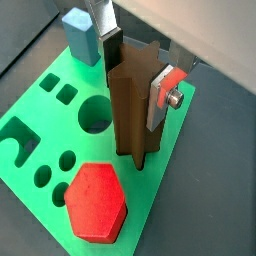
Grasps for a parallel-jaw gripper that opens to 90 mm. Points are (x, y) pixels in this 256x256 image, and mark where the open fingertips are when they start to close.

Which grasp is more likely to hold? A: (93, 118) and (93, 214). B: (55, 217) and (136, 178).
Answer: B

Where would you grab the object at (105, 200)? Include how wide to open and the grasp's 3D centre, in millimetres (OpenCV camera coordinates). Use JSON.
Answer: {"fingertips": [[68, 241], [126, 175]], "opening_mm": 71, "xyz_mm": [-25, 58, 154]}

